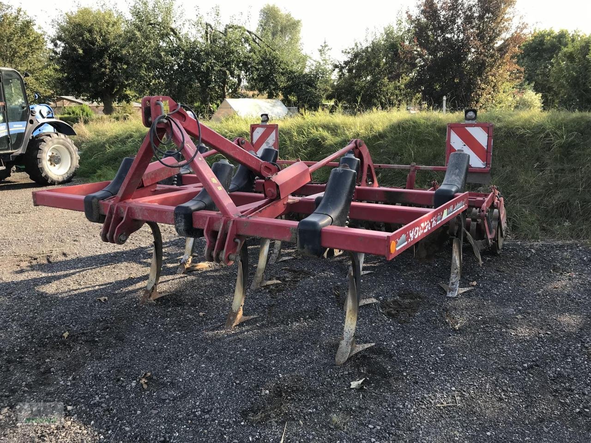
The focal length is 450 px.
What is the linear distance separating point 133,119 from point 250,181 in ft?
40.9

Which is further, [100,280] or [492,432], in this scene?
[100,280]

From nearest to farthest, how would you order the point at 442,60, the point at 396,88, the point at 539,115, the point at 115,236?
1. the point at 115,236
2. the point at 539,115
3. the point at 442,60
4. the point at 396,88

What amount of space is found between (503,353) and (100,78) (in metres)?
23.2

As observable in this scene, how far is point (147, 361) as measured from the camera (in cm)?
263

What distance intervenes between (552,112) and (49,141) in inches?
355

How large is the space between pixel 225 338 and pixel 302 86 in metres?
16.0

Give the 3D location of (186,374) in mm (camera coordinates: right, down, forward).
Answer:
(-601, 839, 2500)

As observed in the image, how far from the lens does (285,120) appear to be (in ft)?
28.6

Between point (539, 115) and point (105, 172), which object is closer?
point (539, 115)

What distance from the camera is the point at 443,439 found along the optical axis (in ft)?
6.44

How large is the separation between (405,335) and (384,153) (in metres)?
4.30

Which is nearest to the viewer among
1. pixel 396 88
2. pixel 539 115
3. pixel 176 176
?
pixel 176 176

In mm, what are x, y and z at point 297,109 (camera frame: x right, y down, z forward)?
(74, -4024, 16266)

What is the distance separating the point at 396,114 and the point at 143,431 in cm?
648

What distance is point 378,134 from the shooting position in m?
6.98

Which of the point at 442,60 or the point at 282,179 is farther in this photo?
the point at 442,60

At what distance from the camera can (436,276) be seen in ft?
12.9

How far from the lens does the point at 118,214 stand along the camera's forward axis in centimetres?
305

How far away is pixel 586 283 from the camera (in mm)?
3666

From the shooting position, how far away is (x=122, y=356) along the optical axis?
2.69 metres

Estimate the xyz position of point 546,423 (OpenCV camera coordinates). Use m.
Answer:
(1.13, 0.91, 2.05)

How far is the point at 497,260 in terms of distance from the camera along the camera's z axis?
430cm
